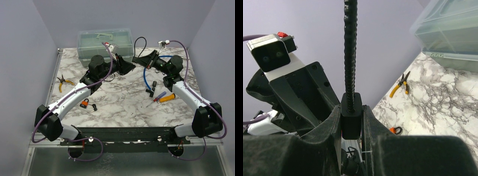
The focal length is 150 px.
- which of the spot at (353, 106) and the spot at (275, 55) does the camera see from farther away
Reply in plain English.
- Ranking the spot at (353, 106) and the spot at (275, 55) by depth, the farther comes out as the spot at (275, 55).
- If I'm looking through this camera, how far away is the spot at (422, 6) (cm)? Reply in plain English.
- The spot at (422, 6) sits 73.7 cm from the camera.
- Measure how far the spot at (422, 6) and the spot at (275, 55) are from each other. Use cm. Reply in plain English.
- The straight-line distance between the spot at (422, 6) and the spot at (275, 55) is 78.0 cm.
